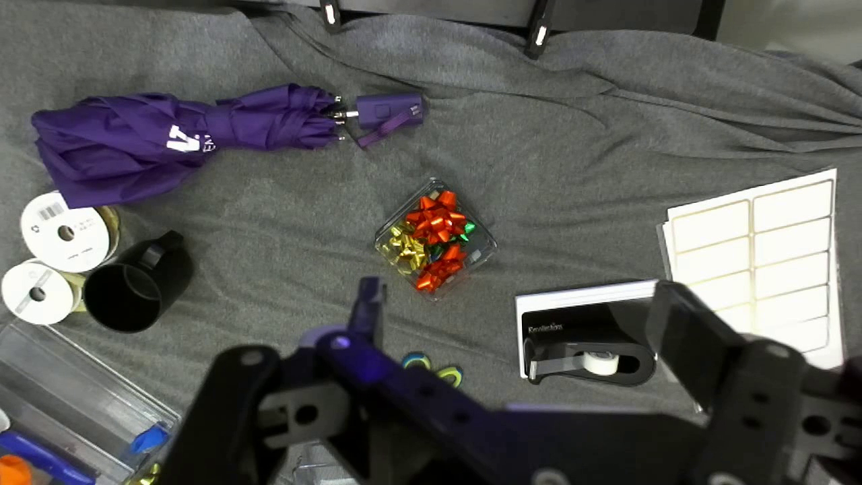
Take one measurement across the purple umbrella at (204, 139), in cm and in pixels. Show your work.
Physical size ~ 30.1 cm
Edges: (41, 157), (335, 126)
Size in pixels = sqrt((335 - 41)**2 + (157 - 126)**2) = 296 px
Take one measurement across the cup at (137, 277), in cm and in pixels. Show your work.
Physical size ~ 8.5 cm
Edges: (122, 253), (161, 314)
Size in pixels = sqrt((161 - 122)**2 + (314 - 253)**2) = 72 px
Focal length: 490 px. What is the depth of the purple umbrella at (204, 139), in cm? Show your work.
Depth = focal length * physical size / size in pixels = 490 * 30.1 / 296 = 49.8 cm
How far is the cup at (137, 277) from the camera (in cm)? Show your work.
Depth = focal length * physical size / size in pixels = 490 * 8.5 / 72 = 57.8 cm
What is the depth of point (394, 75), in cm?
56.5
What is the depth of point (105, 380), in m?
0.676
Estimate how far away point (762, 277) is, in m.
0.677
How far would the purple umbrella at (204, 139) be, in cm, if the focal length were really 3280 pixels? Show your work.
Depth = focal length * physical size / size in pixels = 3280 * 30.1 / 296 = 333.5 cm
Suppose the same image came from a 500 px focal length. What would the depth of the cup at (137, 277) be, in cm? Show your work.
Depth = focal length * physical size / size in pixels = 500 * 8.5 / 72 = 59.0 cm
